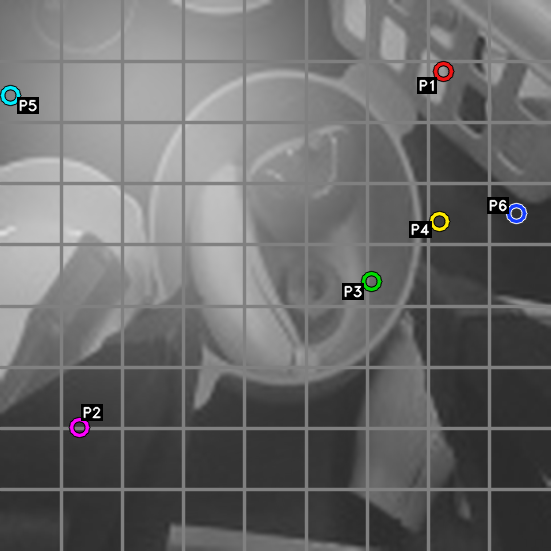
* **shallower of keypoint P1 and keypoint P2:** keypoint P2
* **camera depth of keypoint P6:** 34.8cm
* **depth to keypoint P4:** 34.5cm
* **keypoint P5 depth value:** 37.9cm
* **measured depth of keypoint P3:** 30.3cm
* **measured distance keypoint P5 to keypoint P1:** 25.6cm
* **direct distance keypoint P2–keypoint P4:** 28.4cm
